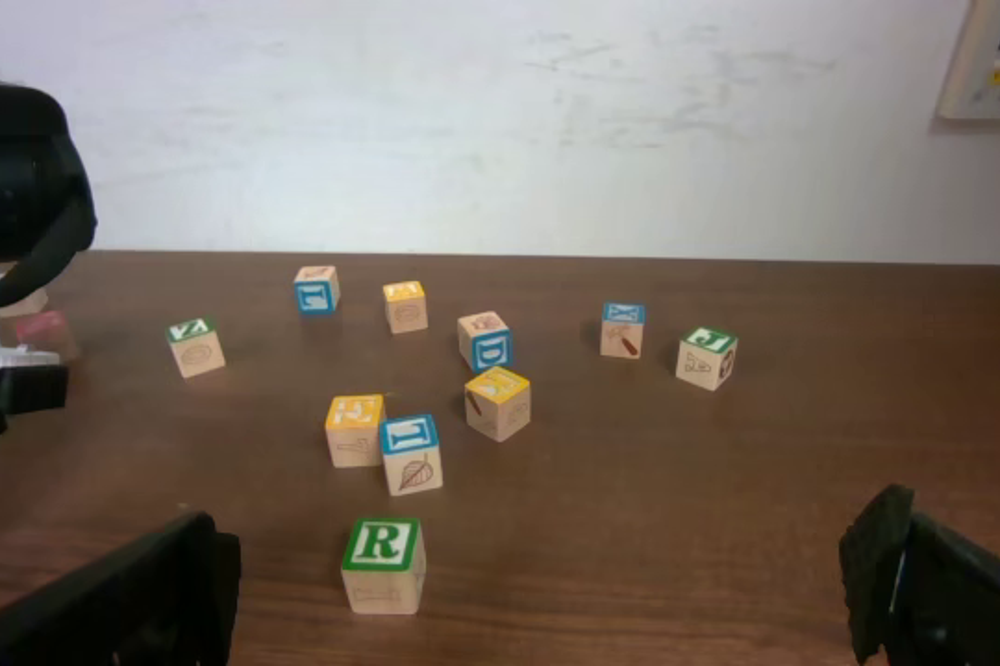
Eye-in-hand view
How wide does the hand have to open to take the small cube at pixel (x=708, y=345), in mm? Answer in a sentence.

Measured across, the small cube at pixel (x=708, y=345) comes to 38 mm.

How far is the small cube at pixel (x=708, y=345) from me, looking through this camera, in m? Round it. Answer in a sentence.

Relative to the camera, the small cube at pixel (x=708, y=345) sits at a depth of 0.41 m.

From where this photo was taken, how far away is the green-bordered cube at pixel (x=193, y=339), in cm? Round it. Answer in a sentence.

The camera is separated from the green-bordered cube at pixel (x=193, y=339) by 43 cm.

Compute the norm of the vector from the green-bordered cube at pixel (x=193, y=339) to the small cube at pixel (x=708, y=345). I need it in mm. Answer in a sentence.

distance from the green-bordered cube at pixel (x=193, y=339) to the small cube at pixel (x=708, y=345) is roughly 367 mm

